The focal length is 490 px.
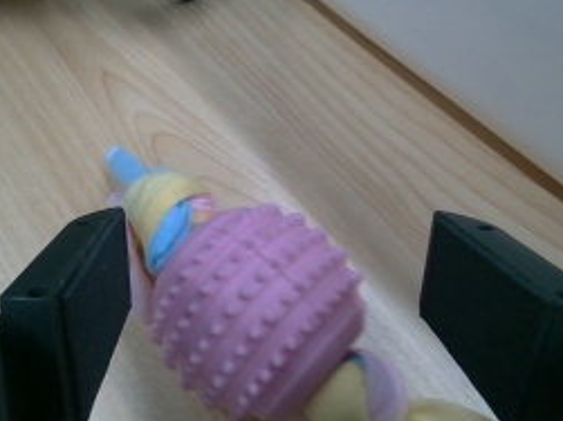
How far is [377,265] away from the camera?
17.5 centimetres

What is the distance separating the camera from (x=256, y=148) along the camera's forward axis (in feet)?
0.654

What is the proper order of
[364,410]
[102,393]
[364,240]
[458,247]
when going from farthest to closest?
[364,240], [102,393], [364,410], [458,247]

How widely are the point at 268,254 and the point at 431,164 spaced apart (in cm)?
11.2

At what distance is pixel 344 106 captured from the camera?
21.5 cm

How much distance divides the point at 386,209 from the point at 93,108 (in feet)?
0.429

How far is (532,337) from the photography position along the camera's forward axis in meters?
0.075

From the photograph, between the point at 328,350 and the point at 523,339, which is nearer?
the point at 523,339

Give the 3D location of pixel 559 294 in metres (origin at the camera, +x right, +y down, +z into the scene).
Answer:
(0.040, 0.012, 0.074)

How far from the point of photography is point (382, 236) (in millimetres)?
181

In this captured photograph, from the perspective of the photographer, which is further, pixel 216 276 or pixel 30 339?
pixel 216 276

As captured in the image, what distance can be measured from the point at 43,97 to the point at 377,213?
0.153 m

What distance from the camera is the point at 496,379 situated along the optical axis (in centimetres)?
8.2

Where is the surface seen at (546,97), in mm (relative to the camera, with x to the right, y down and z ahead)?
(89, -38, 174)

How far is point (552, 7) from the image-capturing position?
15.8cm

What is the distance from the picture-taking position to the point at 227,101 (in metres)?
0.213

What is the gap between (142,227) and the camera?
13.2 cm

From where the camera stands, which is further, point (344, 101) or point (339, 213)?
point (344, 101)

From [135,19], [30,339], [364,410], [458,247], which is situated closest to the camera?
[30,339]

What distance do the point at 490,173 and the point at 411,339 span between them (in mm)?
78

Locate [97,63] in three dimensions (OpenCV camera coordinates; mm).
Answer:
(-86, -69, 222)

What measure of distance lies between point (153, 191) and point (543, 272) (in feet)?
0.298
